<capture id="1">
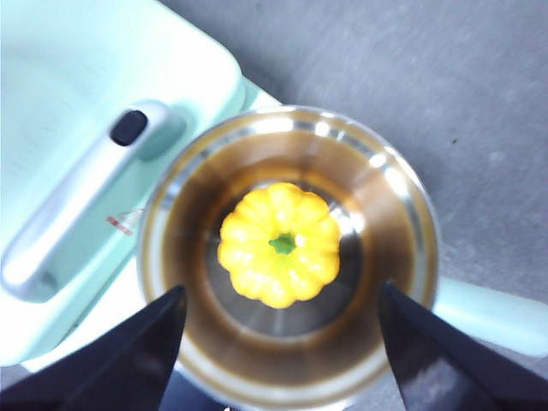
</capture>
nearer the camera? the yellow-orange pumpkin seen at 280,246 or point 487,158 the yellow-orange pumpkin seen at 280,246
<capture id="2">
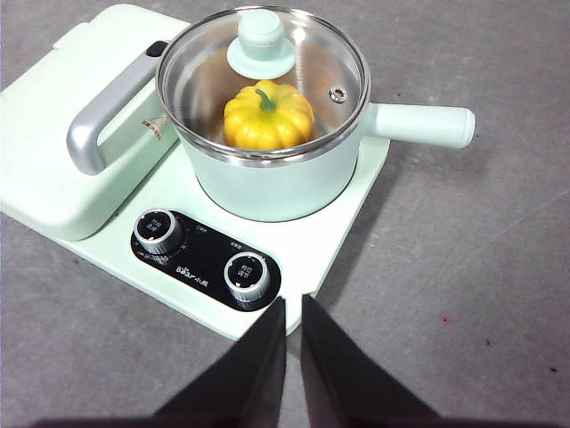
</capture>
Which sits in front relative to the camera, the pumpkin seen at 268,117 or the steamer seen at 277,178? the steamer
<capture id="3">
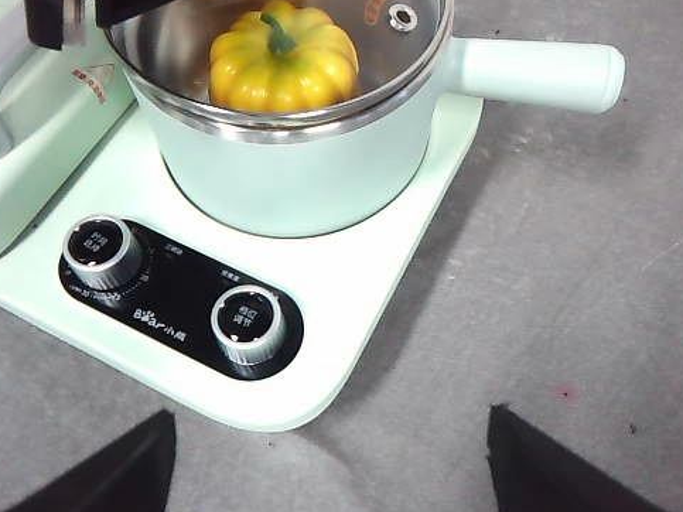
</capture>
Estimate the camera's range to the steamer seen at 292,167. about 279 mm
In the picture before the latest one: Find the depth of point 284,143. about 332 mm
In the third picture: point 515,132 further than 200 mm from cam yes
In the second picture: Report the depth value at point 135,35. about 424 mm
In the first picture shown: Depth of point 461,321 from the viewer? about 223 mm
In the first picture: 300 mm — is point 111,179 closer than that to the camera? yes
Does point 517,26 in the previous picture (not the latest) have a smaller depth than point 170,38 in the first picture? no
